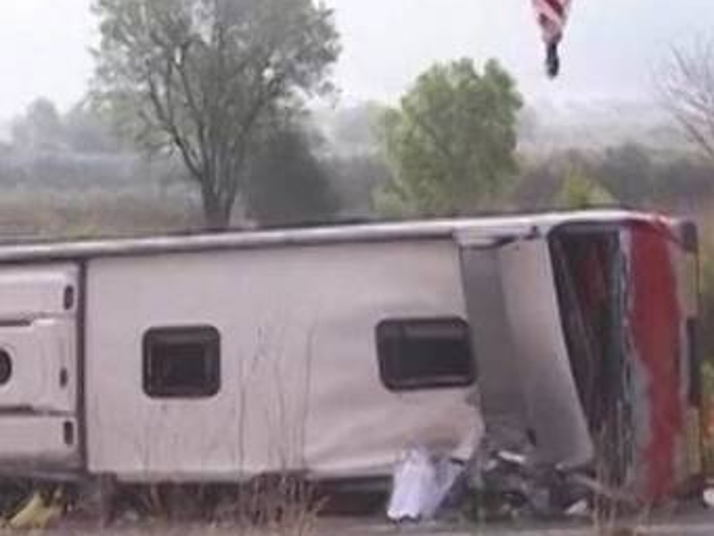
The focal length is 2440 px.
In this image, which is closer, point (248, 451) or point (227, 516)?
point (227, 516)

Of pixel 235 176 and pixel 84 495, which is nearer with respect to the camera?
pixel 84 495

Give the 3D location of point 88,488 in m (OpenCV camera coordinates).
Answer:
(-1.98, 1.64, 18.02)

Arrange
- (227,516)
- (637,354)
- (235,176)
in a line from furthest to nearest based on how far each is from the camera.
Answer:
1. (235,176)
2. (637,354)
3. (227,516)

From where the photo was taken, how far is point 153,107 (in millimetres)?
45430

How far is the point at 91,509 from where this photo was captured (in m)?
16.8

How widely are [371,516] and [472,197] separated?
26.4 metres

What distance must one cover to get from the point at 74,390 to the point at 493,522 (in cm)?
352

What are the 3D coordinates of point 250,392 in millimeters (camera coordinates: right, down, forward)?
(-780, 911, 17846)

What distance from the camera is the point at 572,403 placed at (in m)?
17.3

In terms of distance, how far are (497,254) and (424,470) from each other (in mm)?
1614

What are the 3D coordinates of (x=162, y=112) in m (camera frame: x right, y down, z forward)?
(-3.63, -2.91, 45.50)

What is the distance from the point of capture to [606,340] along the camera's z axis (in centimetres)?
1727

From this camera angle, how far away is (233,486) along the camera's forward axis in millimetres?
17547

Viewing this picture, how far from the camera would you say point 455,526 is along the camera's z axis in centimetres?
1660

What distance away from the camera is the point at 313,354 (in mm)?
17615

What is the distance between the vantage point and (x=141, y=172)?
4695 centimetres

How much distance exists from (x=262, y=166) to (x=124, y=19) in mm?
3889

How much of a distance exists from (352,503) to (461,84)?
28737 mm

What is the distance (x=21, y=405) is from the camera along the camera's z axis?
60.4 ft

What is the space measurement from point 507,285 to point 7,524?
21.3 ft

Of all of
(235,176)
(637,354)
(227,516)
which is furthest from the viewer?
(235,176)

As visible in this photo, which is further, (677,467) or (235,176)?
(235,176)
